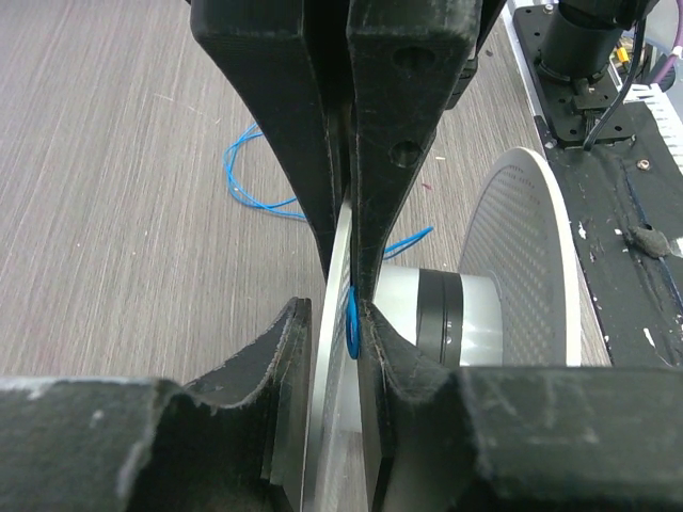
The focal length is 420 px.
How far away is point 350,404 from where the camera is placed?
176 mm

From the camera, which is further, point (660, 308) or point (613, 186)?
point (613, 186)

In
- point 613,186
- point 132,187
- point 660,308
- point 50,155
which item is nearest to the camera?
point 660,308

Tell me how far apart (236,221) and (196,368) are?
13.3 centimetres

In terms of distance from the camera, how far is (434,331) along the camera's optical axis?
0.551 feet

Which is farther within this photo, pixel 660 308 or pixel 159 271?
pixel 159 271

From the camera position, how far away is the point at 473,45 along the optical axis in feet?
0.242

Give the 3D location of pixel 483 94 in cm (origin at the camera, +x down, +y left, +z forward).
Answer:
(-16.8, -14.5, 42.7)

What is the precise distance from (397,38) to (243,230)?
31.8 centimetres

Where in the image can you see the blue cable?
(261, 206)

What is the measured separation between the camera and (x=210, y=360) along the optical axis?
12.72 inches

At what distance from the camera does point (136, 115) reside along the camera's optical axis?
455 mm

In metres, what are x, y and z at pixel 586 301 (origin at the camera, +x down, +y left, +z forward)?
(0.033, -0.187, 0.319)

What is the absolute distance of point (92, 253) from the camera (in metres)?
0.378

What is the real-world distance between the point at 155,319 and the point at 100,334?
0.150ft

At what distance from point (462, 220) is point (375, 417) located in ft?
0.989

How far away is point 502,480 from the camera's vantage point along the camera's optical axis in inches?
1.20

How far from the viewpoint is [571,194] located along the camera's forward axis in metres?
0.363
